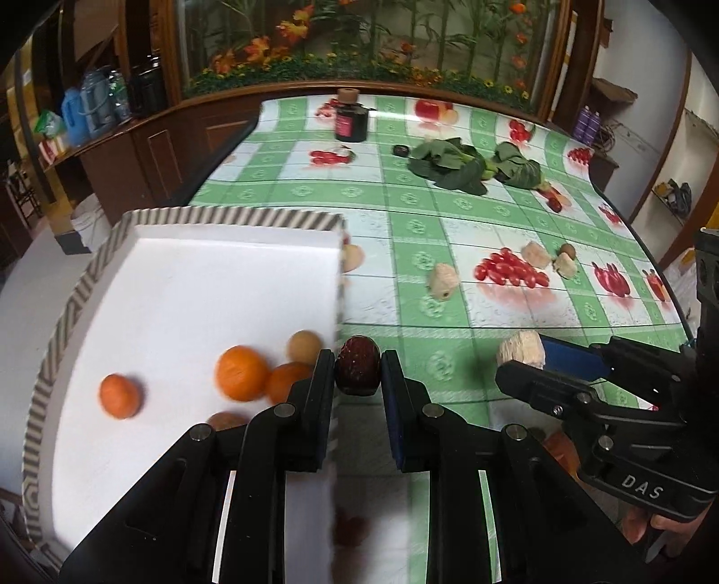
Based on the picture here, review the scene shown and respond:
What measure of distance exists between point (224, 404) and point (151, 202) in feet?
4.688

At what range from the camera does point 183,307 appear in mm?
188

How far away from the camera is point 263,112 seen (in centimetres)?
46.1

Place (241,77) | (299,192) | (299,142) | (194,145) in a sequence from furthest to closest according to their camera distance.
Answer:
1. (194,145)
2. (241,77)
3. (299,142)
4. (299,192)

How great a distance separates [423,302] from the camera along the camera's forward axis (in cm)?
21.8

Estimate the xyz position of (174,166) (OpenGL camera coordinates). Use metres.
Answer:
(-0.913, 0.637, -1.062)

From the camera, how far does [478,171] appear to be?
34.1 cm

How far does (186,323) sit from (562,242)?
43.2cm

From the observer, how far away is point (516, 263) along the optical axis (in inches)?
10.01

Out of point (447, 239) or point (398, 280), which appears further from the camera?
point (447, 239)

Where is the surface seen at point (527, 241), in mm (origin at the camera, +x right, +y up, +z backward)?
(204, 62, -281)

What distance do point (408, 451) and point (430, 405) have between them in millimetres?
18

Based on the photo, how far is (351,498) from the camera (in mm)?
127

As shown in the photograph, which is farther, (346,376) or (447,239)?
(447,239)

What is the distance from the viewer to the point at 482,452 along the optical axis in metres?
0.065

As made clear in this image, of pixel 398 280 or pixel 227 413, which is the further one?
pixel 398 280

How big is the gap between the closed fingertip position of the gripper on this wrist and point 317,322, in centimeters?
7.3

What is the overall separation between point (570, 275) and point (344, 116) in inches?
15.53

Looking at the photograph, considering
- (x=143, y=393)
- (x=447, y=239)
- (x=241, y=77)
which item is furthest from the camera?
(x=241, y=77)

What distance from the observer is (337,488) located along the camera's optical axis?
12.9cm

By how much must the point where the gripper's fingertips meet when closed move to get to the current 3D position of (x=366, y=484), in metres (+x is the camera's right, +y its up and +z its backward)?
(0.006, -0.075, -0.002)

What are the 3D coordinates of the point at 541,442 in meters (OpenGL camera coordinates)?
(0.133, -0.107, -0.144)

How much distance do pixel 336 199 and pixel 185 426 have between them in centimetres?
26.4

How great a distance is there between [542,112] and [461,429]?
1.625 meters

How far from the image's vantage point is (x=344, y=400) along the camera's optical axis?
0.166 m

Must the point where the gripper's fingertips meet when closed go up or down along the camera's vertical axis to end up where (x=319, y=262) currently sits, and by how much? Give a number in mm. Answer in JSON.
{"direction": "up", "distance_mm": 62}

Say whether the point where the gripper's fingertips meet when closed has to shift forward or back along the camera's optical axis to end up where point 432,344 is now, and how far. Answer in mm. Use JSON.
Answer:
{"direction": "forward", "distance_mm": 65}
